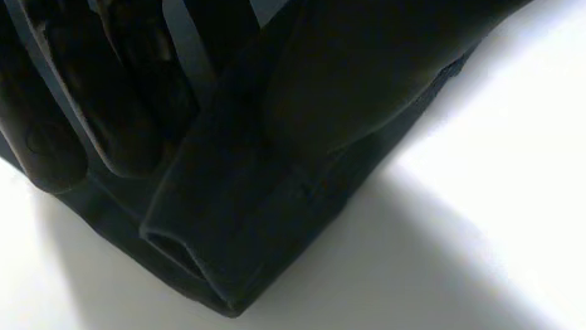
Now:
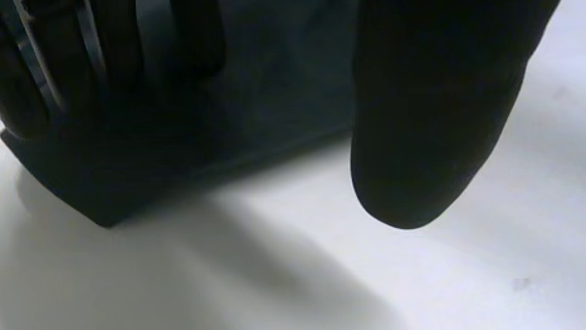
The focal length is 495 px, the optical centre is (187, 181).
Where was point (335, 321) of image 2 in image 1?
out of view
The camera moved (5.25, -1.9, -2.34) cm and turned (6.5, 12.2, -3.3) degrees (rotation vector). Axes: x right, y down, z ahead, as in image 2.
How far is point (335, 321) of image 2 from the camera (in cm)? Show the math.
Match in image 1: out of view, so can't triangulate
Depth by eye: about 14.4 cm
